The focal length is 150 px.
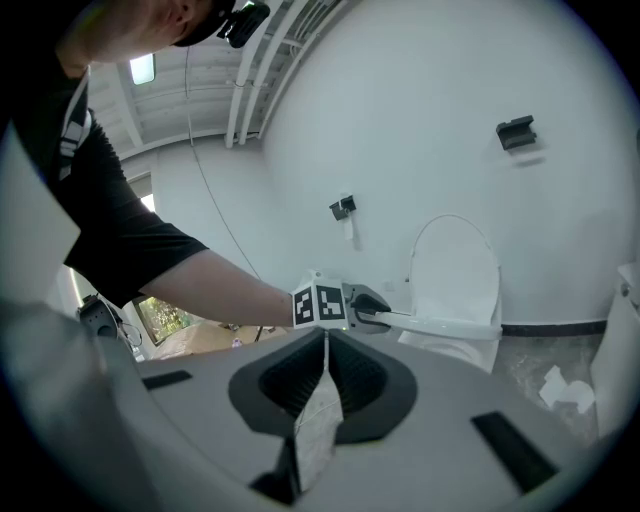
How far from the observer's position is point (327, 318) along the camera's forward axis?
19.5 cm

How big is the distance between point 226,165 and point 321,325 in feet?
7.572

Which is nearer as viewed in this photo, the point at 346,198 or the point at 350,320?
the point at 350,320

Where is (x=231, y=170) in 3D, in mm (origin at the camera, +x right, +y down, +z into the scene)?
(-1217, -1091, 1661)

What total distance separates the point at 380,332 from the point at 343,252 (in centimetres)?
114.2

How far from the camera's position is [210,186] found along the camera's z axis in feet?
4.989

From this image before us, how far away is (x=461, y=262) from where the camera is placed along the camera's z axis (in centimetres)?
44.5

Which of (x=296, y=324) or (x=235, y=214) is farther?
(x=235, y=214)

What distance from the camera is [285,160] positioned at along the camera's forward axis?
1.554m

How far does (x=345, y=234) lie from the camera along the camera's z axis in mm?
1220

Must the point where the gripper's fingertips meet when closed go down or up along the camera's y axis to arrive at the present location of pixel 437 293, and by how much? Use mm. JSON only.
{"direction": "down", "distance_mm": 116}

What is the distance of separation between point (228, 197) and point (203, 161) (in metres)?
0.650

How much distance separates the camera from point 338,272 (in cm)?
154.7

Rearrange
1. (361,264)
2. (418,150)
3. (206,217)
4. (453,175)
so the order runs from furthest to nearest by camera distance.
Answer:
(206,217)
(361,264)
(418,150)
(453,175)

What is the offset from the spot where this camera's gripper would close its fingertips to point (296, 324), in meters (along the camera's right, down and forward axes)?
(-0.034, 0.054, 0.104)

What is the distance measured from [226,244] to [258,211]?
0.576 m

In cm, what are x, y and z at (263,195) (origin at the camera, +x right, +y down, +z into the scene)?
(-80.5, -77.0, 186.3)

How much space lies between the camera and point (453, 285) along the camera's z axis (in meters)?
0.478

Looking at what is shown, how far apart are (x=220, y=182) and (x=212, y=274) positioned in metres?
2.017

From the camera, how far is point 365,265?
123.8 centimetres

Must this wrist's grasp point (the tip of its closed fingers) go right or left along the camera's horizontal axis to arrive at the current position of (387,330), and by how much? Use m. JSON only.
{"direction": "right", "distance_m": 0.133}

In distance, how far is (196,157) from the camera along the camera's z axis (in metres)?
1.420

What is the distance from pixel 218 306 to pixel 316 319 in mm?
153

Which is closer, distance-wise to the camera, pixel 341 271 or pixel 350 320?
pixel 350 320

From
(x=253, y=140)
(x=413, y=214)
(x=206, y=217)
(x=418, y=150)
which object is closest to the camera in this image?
(x=418, y=150)

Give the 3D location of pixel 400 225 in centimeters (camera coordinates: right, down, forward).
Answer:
(48.9, -17.6, 89.4)

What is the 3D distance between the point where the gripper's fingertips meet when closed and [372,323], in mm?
204
